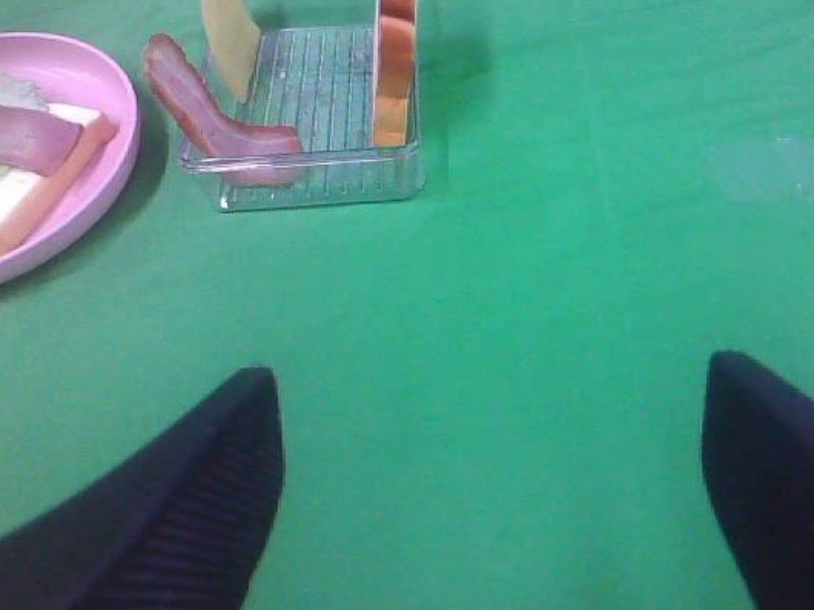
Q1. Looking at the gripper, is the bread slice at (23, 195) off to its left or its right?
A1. Easy: left.

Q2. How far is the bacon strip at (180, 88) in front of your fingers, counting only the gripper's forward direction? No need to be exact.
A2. Approximately 0.32 meters.

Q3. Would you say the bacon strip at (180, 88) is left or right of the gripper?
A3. Should be left.

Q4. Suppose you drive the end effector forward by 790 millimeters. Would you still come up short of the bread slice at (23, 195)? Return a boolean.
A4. false

